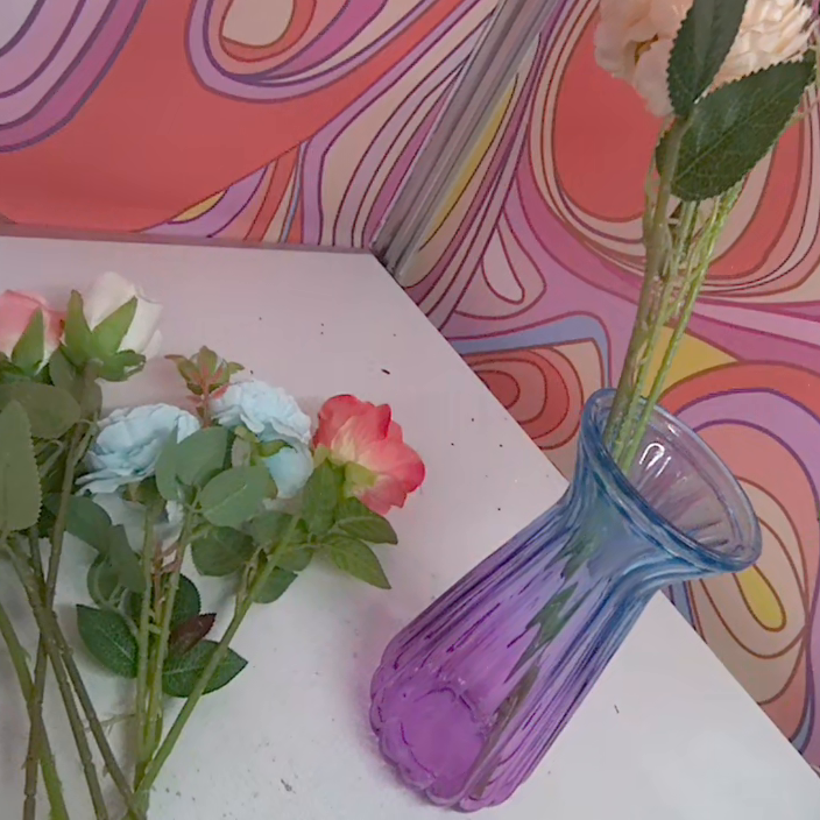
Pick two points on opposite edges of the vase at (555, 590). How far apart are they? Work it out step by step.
True span ≈ 23.0 cm
Endpoints: (385, 755), (706, 446)
Span in the image = √((706 - 385)² + (755 - 446)²) = 446 px
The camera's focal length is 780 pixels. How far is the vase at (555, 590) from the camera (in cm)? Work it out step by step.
Distance from the camera = focal length · true span / span in the image = 780 · 23.0 / 446 = 40.2 cm
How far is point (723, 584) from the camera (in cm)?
76.0
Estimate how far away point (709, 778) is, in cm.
58.4
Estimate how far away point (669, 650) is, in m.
0.669
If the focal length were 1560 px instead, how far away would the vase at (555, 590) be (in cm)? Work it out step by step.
Distance from the camera = focal length · true span / span in the image = 1560 · 23.0 / 446 = 80.4 cm
